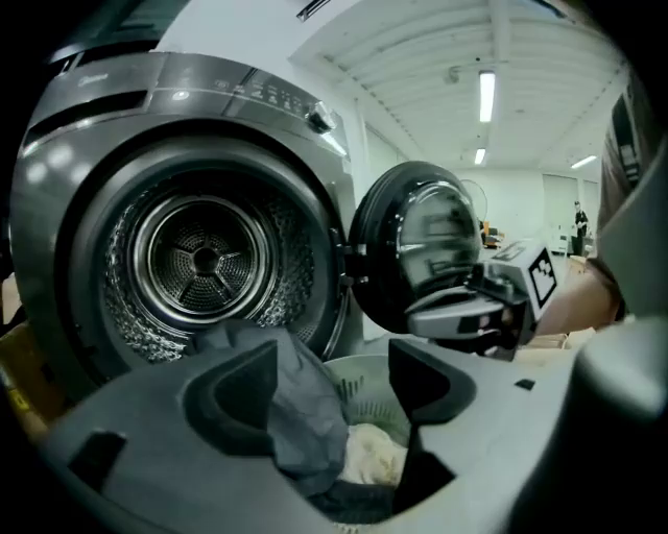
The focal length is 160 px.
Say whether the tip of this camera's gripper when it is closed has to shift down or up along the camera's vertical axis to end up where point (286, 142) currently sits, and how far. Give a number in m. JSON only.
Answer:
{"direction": "up", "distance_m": 0.241}

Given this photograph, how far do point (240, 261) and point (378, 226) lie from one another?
22.29 inches

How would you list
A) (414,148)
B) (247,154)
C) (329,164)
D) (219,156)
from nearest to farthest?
(219,156) → (247,154) → (329,164) → (414,148)

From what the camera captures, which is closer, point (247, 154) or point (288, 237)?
point (247, 154)

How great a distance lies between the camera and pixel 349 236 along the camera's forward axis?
0.33 m

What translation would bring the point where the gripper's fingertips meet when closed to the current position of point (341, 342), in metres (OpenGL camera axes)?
(0.010, -0.132, -0.247)

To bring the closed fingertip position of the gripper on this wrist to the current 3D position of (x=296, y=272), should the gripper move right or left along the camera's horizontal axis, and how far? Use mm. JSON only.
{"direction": "left", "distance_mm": 152}

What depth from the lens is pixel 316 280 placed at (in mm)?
356

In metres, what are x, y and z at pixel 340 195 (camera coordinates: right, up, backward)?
(0.014, 0.147, -0.310)

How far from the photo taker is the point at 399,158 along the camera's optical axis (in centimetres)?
307.6

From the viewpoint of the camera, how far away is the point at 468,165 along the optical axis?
3536 millimetres

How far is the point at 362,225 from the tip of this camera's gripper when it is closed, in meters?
0.23

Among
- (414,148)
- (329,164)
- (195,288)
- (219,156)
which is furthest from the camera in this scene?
(414,148)

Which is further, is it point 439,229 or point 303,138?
point 439,229

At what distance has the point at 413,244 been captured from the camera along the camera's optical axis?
30.0cm

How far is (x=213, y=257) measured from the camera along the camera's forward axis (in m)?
0.52

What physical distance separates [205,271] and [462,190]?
884 mm

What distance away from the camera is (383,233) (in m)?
0.30

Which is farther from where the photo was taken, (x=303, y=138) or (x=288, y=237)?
(x=288, y=237)

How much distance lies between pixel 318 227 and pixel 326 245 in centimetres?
3.9

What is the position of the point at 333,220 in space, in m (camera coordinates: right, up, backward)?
(-0.002, 0.093, -0.315)

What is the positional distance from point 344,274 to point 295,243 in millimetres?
308

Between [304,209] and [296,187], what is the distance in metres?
0.04

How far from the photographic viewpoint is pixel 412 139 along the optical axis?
2.92 metres

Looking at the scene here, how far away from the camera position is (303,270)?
0.57 meters

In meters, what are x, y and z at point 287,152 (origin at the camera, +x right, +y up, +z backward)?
(-0.072, 0.176, -0.208)

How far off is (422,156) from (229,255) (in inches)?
212.37
